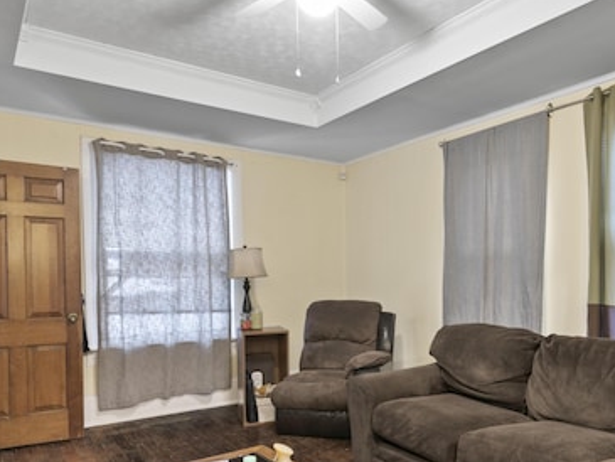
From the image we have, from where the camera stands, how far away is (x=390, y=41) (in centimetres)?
326

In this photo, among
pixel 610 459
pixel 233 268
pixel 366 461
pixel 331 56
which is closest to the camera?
pixel 610 459

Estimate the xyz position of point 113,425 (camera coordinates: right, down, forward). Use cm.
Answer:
(-158, 161, 422)

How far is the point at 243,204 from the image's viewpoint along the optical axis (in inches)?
199

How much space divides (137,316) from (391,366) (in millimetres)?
2306

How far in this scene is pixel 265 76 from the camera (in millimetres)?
3861

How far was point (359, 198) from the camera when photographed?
17.9 feet

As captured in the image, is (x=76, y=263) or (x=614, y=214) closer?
(x=614, y=214)

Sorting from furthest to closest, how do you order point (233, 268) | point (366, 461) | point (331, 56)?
point (233, 268)
point (331, 56)
point (366, 461)

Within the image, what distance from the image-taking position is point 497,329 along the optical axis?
3.09 m

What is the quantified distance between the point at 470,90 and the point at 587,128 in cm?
79

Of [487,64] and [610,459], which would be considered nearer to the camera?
[610,459]

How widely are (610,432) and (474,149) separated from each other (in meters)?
2.39

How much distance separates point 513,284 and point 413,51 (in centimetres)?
179

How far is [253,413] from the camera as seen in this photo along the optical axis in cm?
419

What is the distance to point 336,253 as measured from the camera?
5.61 meters

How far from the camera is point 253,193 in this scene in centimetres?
513

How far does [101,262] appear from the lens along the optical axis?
169 inches

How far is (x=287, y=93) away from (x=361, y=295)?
88.5 inches

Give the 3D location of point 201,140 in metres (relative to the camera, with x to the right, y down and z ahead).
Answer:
(-0.96, -0.82, 4.88)

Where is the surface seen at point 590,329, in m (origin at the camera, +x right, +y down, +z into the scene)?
(1.82, 0.63, 3.10)

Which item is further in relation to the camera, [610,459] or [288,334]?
[288,334]

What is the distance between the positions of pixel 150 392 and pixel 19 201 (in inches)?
71.6
